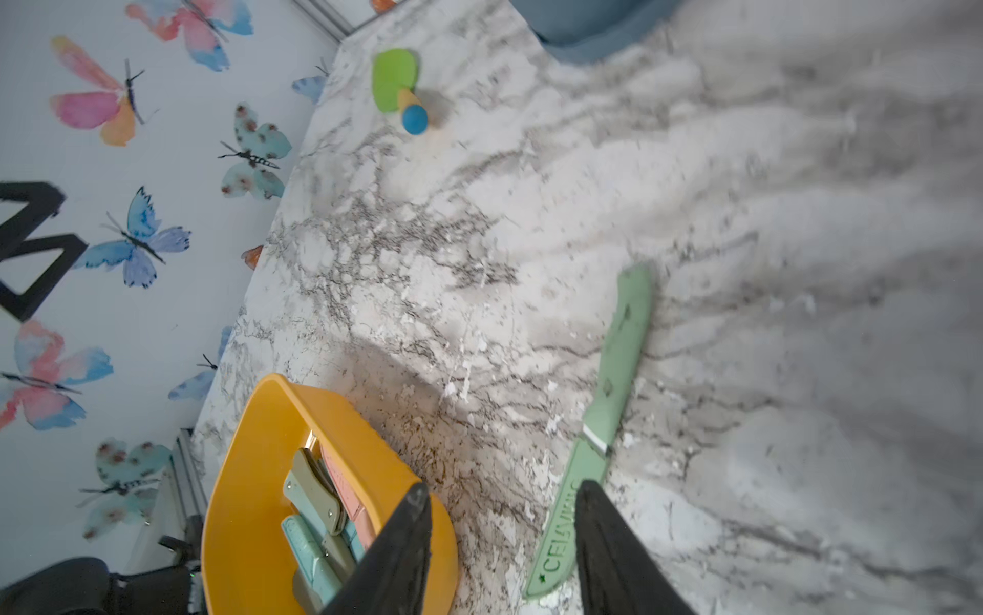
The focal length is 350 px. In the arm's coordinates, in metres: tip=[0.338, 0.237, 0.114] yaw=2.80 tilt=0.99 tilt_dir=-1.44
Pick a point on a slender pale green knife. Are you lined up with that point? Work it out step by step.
Slender pale green knife: at (554, 560)
Where the gripper would land if lowered vertically: (613, 480)
Gap right in the image ~ -0.034 m
Gap up in the image ~ -0.036 m
Image right, in the arm's axes = (cos(yaw), sin(yaw)) = (cos(2.80), sin(2.80)) = (-0.942, 0.335)
Image up, in the arm's axes = (-sin(yaw), cos(yaw)) = (-0.335, -0.942)
Move = gap right * image right + gap up * image up = -0.034 * (-0.942, 0.335) + (-0.036) * (-0.335, -0.942) = (0.044, 0.023) m
Goal = tip + move = (0.338, 0.237) + (0.044, 0.023) = (0.382, 0.260) m
Distance to move = sqrt(0.044**2 + 0.023**2) = 0.050 m
Lined up (within 0.02 m)? 0.050 >= 0.02, so no
